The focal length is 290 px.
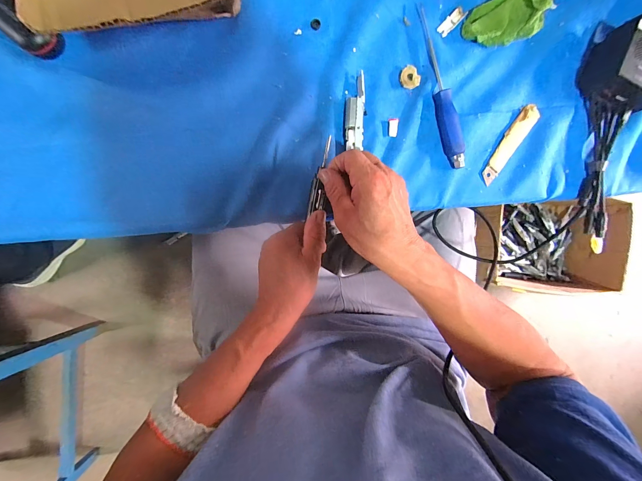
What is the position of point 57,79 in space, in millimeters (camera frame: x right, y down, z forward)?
(-274, -168, 300)

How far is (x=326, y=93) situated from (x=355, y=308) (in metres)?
0.28

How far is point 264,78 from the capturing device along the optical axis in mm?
318

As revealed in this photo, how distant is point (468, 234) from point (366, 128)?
295 millimetres

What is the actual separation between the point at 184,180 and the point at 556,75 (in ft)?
1.54

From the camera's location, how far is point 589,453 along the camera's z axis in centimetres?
21.5

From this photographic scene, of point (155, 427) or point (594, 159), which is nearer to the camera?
point (155, 427)

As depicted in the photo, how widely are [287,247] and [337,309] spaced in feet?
0.51

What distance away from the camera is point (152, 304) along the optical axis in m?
0.93

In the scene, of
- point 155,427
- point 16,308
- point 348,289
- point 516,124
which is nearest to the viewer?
point 155,427

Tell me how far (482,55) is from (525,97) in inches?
2.89

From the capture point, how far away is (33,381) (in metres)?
0.89

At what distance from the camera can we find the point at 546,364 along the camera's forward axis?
0.956 ft

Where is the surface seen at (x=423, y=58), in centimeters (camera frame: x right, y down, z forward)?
(12.2, -21.6, 34.2)

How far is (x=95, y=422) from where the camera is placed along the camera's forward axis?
35.52 inches

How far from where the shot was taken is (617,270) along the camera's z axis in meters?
0.87

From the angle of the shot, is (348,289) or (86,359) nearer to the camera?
(348,289)

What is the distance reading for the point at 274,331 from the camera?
0.29 meters

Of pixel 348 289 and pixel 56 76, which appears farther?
pixel 348 289

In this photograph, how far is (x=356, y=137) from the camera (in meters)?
0.32

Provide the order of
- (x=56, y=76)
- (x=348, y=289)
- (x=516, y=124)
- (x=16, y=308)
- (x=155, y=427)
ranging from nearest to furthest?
(x=155, y=427) → (x=56, y=76) → (x=516, y=124) → (x=348, y=289) → (x=16, y=308)

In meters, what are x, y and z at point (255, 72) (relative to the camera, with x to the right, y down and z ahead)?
(-0.072, -0.185, 0.316)

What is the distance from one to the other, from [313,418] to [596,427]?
232mm
